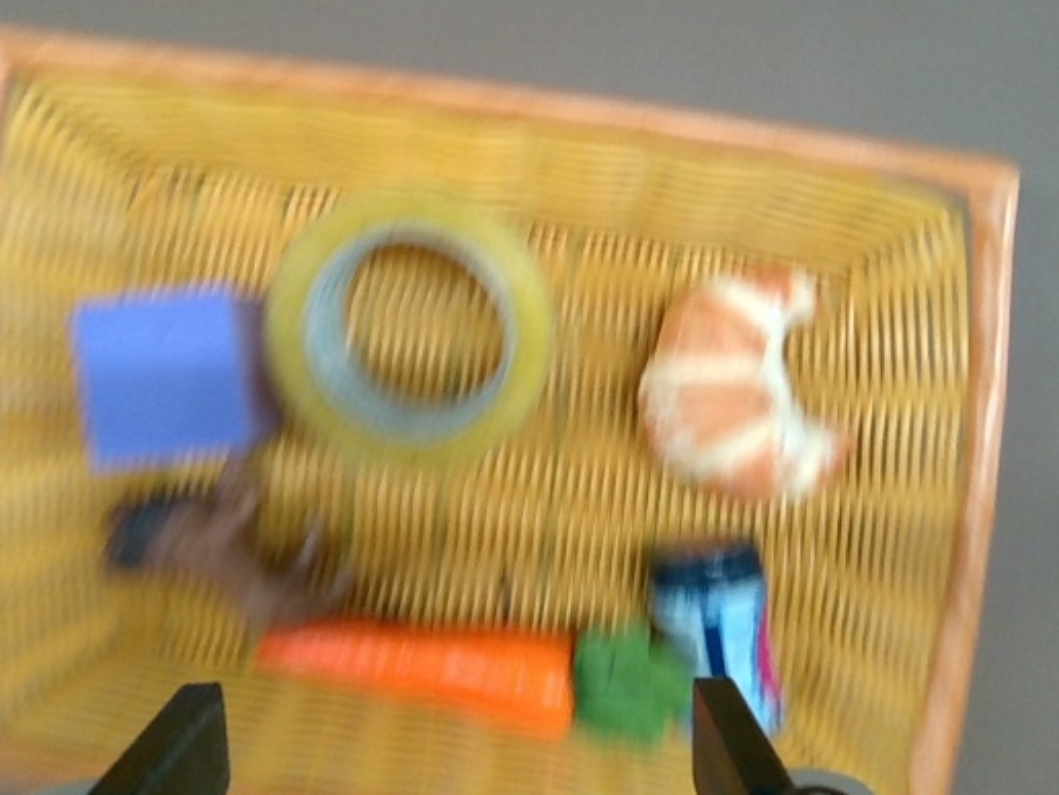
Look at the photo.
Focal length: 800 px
Q1. Which object has the smaller footprint in reality, the tape or the purple cube at (169, 362)?
A1. The purple cube

Q2. In terms of the image's left and right, which way does the croissant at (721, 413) go to reach the carrot?
A2. Left

Q3. The camera is staying still. Which way should the tape move so it's centred from side to side in the photo?
A3. Right

Q4. In the displayed image, does the purple cube at (169, 362) lie down or up relative to the carrot?
A4. Up

Q5. Which horizontal direction in the frame leads the croissant to the purple cube at (169, 362)?
A5. Left

Q6. On screen, is the croissant positioned down or up compared with the carrot?
A6. Up

Q7. Tell me if the carrot is up or down from the tape in this photo.
A7. Down

